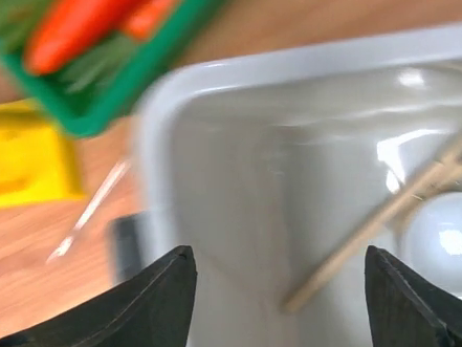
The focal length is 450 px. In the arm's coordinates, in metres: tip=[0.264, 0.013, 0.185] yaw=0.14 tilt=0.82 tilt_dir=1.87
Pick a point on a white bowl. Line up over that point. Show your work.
White bowl: pixel (458, 236)
Going straight down, the gripper lands at: (312, 212)
Offset right in the image ≈ 0.096 m
Offset up in the image ≈ -0.015 m
Image right, in the arm's axes = (cos(yaw), sin(yaw)) = (cos(0.14), sin(0.14)) = (0.990, 0.140)
Image up, in the arm's axes = (-sin(yaw), cos(yaw)) = (-0.140, 0.990)
Move = offset right · image right + offset up · image up = 0.096 · (0.990, 0.140) + (-0.015) · (-0.140, 0.990) = (0.097, -0.001) m
Goal = tip + move = (0.264, 0.013) + (0.097, -0.001) = (0.361, 0.012) m
Length of the move = √(0.097² + (-0.001)²) = 0.097 m
Lined up already (within 0.02 m)? 0.097 ≥ 0.02, so no
